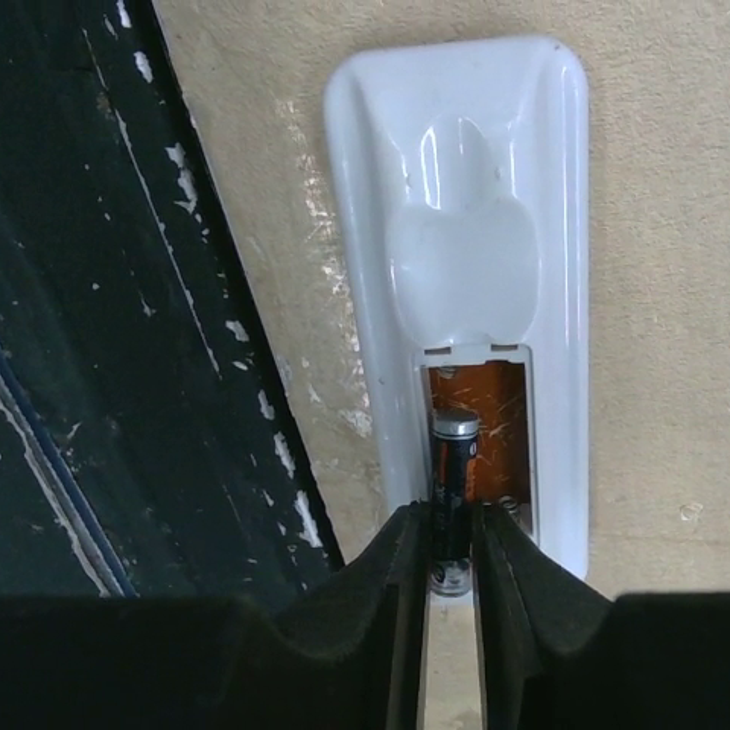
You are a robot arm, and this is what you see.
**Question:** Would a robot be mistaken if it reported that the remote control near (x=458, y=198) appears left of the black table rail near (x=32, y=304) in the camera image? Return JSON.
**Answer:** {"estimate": "yes"}

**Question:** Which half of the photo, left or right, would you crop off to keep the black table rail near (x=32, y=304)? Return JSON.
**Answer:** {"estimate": "right"}

